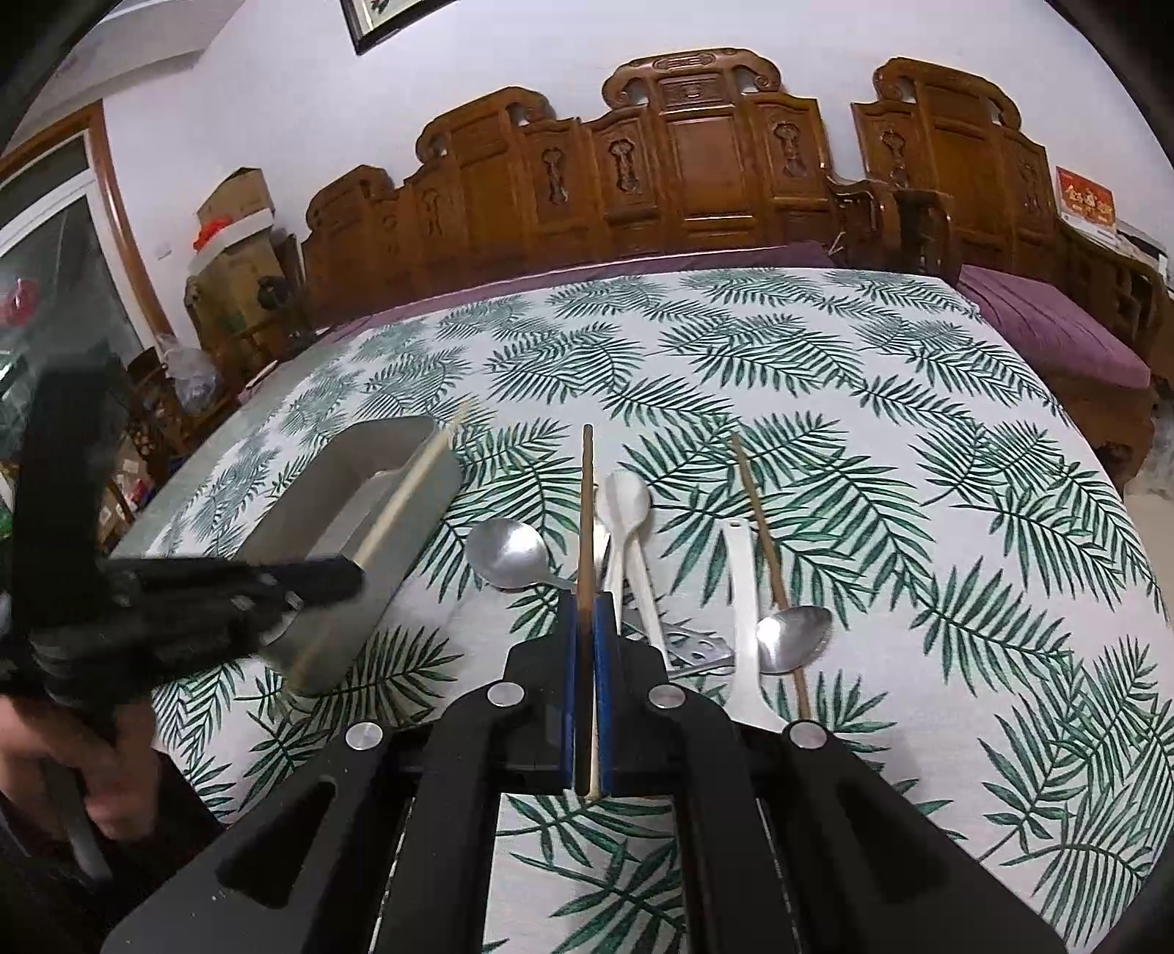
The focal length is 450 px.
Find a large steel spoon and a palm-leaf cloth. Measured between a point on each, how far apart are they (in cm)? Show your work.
Large steel spoon: pixel (507, 552), depth: about 25.2 cm
Palm-leaf cloth: pixel (844, 382), depth: about 32.3 cm
Gap in the image plane: about 28.9 cm
Depth gap = 32.3 - 25.2 = 7.1 cm
Distance = sqrt(gap in the image plane^2 + depth gap^2) = sqrt(28.9^2 + 7.1^2) = 29.8 cm
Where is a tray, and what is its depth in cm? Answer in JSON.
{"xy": [412, 544], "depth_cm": 28.4}
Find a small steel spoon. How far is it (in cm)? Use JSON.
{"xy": [795, 633], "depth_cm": 18.3}
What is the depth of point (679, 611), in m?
0.216
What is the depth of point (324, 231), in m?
1.479
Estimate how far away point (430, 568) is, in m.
0.280
